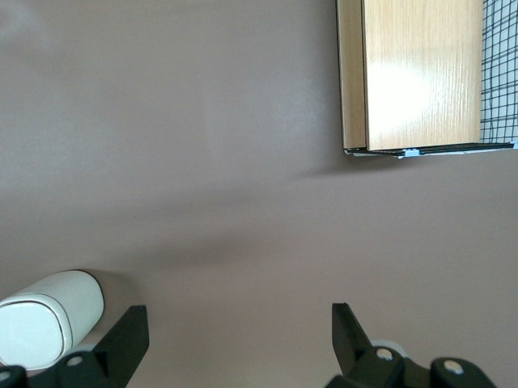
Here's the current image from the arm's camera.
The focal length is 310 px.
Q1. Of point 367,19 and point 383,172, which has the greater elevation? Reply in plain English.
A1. Point 367,19 is higher.

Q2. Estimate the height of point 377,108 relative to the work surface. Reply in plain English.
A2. Its height is 0.156 m.

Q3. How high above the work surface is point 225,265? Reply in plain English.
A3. It's 0.000 m up.

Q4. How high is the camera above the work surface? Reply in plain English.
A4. The camera is at 0.601 m.

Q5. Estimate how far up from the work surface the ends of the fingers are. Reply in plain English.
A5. The drop is 0.456 m.

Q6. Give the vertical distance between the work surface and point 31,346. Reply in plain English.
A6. It's 0.137 m up.

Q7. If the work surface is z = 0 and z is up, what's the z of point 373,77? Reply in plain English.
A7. It's 0.156 m up.

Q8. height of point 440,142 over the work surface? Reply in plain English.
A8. Its height is 0.157 m.

